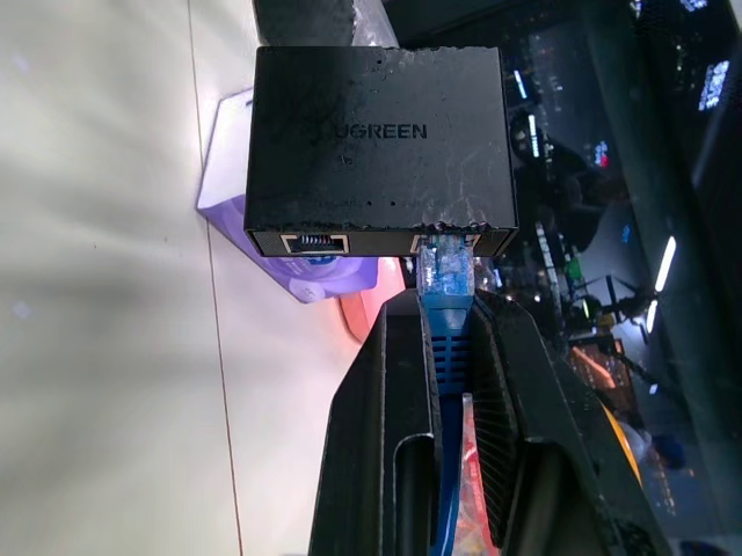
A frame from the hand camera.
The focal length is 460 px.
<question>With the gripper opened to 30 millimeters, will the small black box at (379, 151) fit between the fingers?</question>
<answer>No.</answer>
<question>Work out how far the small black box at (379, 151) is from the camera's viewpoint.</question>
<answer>It's about 9.7 centimeters away.</answer>
